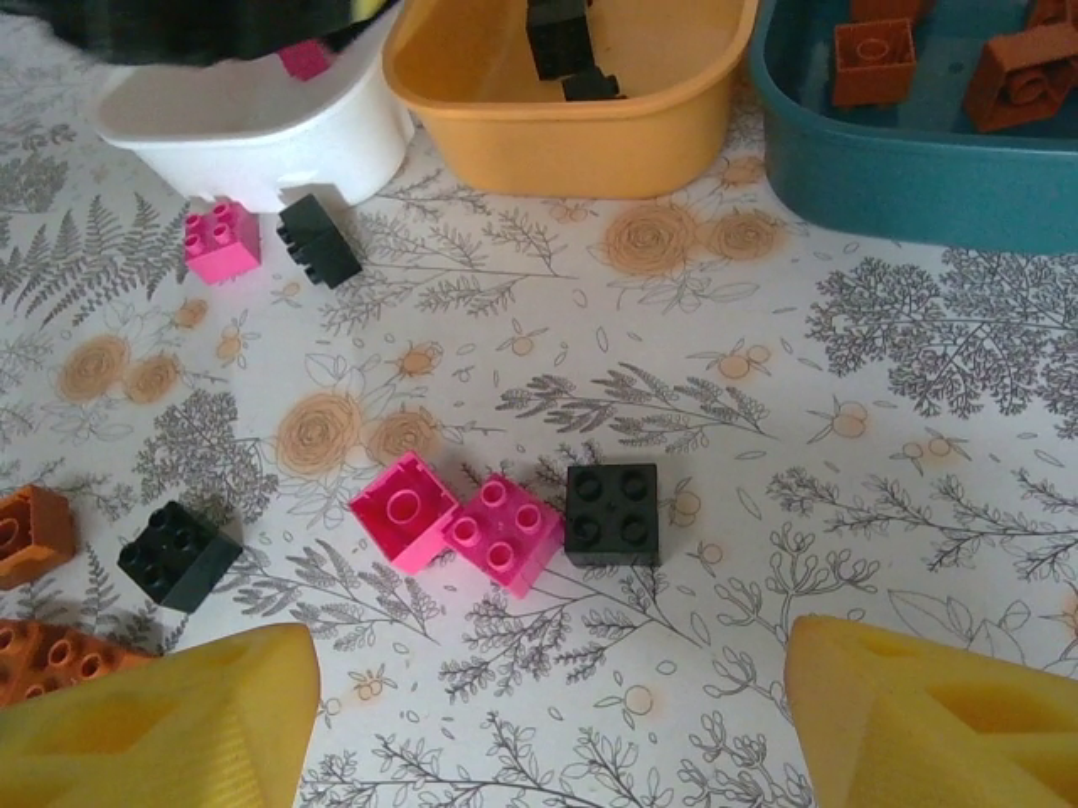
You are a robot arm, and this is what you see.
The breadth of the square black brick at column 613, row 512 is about 3.1 centimeters.
